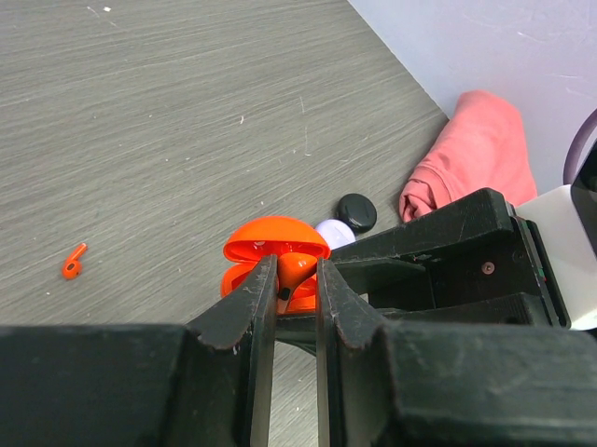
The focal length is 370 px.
Seen from the camera, the surface at column 57, row 318 lies at a depth of twenty-eight centimetres.
The distance from the camera to the surface at column 284, row 182 is forty-two centimetres.
Taking depth into account, the surface at column 57, row 318 and the surface at column 180, row 88 are twenty-seven centimetres apart.
Looking through the camera, the surface at column 147, row 167 is about thirty-six centimetres away.
Of the surface at column 414, row 88 and the surface at column 180, row 88, the lower depth value goes to the surface at column 180, row 88.
The surface at column 247, row 124 sits forty-three centimetres from the camera.
As the crow flies, the surface at column 60, row 50 to the surface at column 147, row 167 is seventeen centimetres.
